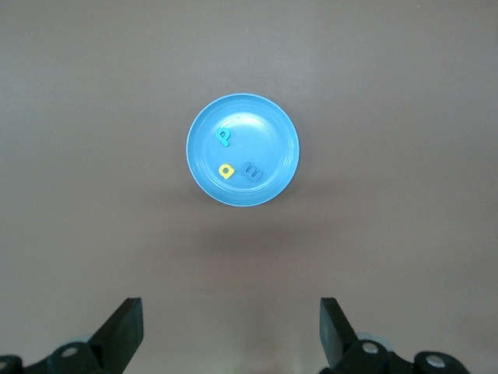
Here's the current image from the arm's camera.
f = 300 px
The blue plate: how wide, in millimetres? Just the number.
197
